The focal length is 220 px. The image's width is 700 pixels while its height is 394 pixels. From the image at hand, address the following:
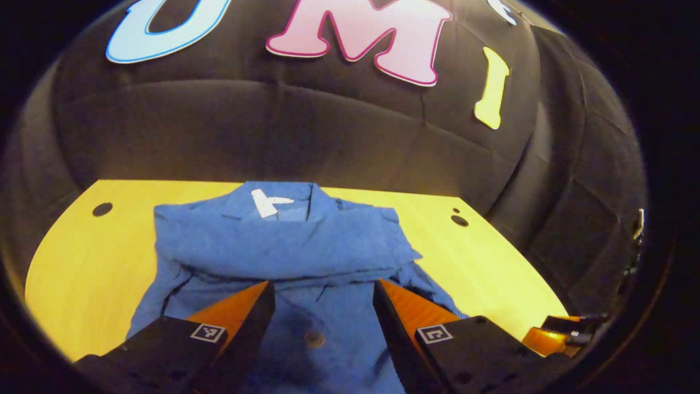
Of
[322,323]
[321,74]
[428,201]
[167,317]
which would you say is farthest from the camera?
[428,201]

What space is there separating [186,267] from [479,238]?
1.885ft

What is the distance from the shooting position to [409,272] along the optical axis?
278mm

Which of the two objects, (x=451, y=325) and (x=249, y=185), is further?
(x=249, y=185)

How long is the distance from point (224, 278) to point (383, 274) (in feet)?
0.649

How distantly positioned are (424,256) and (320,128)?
1.109 feet

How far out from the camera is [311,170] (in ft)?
1.549

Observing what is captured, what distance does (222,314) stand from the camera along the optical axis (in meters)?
0.083

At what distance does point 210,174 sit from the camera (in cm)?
40.9

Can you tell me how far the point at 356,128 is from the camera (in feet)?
1.430

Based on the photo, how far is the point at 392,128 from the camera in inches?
17.97

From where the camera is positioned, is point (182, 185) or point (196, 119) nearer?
point (196, 119)

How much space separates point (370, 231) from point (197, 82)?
440mm

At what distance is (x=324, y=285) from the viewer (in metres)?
0.238

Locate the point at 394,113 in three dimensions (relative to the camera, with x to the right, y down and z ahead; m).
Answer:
(0.101, -0.206, 0.434)

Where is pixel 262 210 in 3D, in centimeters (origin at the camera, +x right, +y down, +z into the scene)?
(-15.1, 2.5, 35.4)

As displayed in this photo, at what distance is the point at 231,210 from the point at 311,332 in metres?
0.254

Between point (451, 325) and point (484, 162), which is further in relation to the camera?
point (484, 162)

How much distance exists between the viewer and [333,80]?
36.0 centimetres

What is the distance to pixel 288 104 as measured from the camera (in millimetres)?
370

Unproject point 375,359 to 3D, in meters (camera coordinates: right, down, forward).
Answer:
(0.033, 0.185, 0.162)

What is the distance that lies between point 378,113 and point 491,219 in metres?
0.780

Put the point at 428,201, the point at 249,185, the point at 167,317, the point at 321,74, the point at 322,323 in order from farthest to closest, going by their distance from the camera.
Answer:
the point at 428,201 → the point at 249,185 → the point at 321,74 → the point at 322,323 → the point at 167,317
